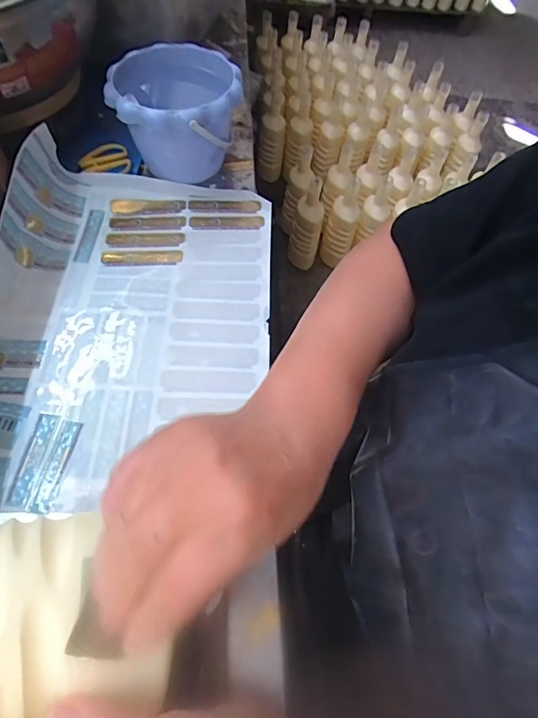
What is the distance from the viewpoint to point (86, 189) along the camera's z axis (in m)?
0.556

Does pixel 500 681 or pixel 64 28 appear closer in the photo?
pixel 500 681

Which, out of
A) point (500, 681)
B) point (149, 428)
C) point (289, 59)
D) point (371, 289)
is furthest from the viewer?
point (289, 59)

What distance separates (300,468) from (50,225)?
1.511 feet

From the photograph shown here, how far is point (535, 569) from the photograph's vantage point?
0.633 feet

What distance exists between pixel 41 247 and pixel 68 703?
446 mm

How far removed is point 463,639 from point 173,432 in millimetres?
172

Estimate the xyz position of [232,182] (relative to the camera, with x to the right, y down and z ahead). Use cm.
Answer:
(-5.1, -24.2, 59.8)

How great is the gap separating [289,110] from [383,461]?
1504mm

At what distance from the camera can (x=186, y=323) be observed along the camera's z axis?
0.471 m

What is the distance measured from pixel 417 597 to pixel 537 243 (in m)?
0.193

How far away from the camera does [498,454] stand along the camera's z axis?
8.29 inches

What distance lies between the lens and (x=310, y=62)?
1665mm

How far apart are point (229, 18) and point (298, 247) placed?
0.522m

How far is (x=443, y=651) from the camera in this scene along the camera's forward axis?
21.6 centimetres

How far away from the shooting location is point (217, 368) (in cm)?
44.6

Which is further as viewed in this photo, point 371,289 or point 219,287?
point 219,287

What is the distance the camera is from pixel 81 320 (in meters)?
0.467

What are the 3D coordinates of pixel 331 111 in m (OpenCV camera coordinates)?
(0.208, -0.819, 1.443)

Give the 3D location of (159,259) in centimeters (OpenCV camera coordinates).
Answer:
(-13.1, -11.9, 52.1)

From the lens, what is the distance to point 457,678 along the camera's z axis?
0.209 meters

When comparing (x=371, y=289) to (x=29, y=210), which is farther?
(x=29, y=210)

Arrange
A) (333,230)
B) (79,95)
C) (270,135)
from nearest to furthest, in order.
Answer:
(79,95) → (333,230) → (270,135)
